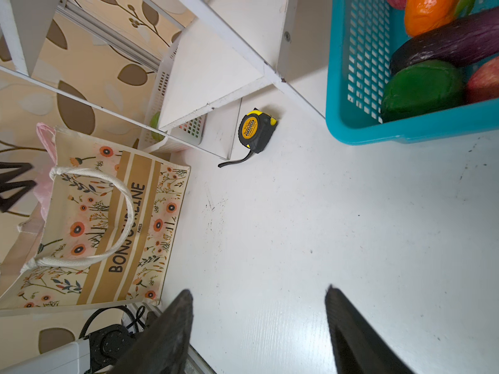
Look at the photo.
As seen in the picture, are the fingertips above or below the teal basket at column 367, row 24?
below
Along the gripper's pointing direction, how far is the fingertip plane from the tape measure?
12.9 in
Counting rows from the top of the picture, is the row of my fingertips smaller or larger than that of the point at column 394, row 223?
larger
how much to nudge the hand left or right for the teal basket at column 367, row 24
right 5.0 in
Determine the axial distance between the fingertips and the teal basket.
9.0 in
